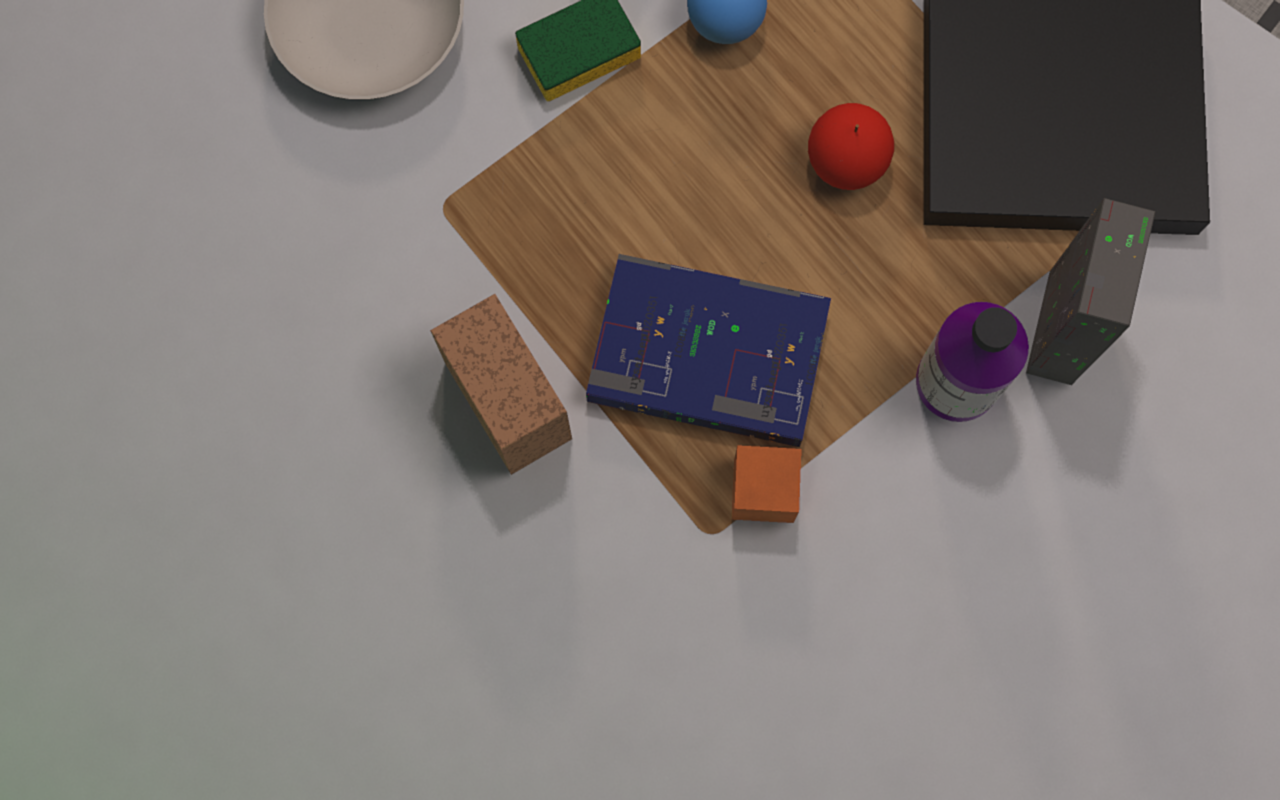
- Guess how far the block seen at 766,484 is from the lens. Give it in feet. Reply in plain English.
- Somewhere near 4.2 feet.
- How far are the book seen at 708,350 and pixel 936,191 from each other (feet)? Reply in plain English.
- approx 0.7 feet
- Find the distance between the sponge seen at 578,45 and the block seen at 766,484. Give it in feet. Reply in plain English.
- Somewhere around 1.3 feet.
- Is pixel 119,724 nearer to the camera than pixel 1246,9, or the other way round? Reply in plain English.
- Pixel 119,724, it seems.
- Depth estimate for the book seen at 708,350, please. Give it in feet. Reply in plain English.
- The book seen at 708,350 sits about 4.4 feet away.
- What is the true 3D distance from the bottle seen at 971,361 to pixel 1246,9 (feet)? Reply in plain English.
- I'd say 4.2 feet.
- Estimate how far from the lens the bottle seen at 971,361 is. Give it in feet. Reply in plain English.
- I'd say 4.0 feet.
